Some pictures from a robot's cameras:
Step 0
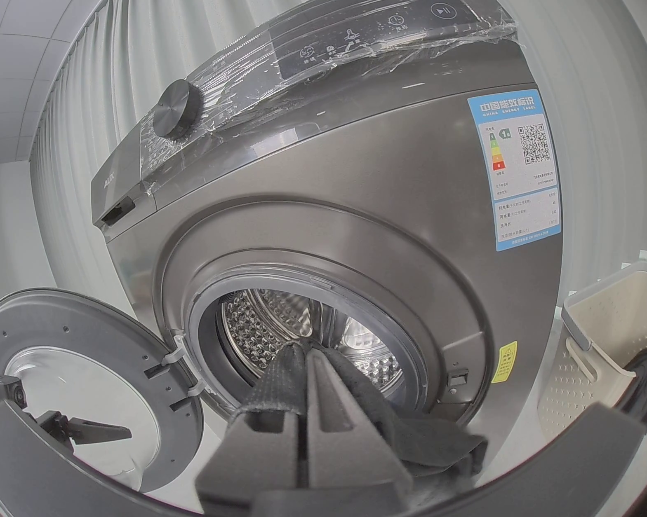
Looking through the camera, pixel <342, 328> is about 57.5 cm away.
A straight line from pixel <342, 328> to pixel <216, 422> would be 38.2 cm long.
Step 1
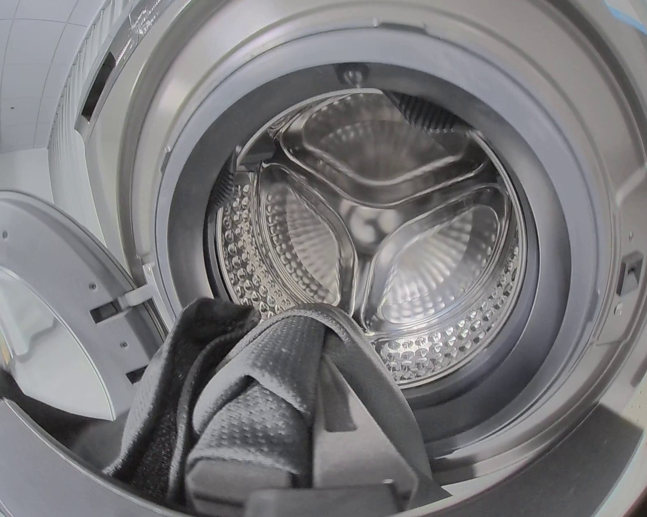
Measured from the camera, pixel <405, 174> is 34.2 cm away.
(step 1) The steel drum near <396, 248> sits 39.2 cm from the camera.
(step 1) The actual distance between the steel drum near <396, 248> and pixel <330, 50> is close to 35.5 cm.
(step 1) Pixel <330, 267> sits 45.7 cm from the camera.
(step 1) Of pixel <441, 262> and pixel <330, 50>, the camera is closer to pixel <330, 50>.
